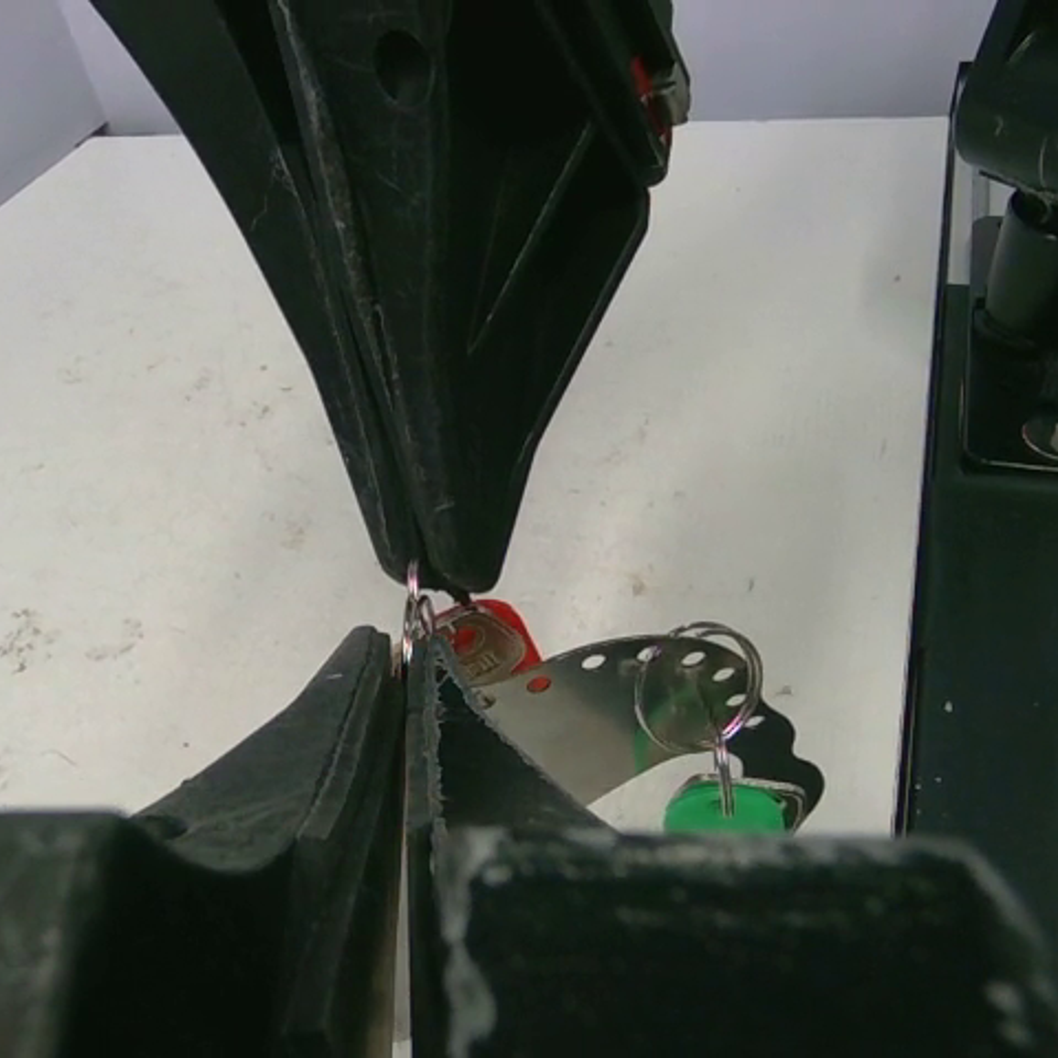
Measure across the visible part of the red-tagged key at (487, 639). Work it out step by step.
Real span ≈ 1.4 cm
Endpoints: (469, 604), (506, 677)
Span in pixels = √((506 − 469)² + (677 − 604)²) = 82 px
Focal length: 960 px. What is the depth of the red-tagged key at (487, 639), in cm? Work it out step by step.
Distance from the camera = focal length × real span ÷ span in pixels = 960 × 1.4 ÷ 82 = 16.4 cm
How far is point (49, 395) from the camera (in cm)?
55.8
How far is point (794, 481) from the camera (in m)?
0.40
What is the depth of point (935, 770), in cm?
30.1
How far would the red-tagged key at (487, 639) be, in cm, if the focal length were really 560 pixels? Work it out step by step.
Distance from the camera = focal length × real span ÷ span in pixels = 560 × 1.4 ÷ 82 = 9.6 cm
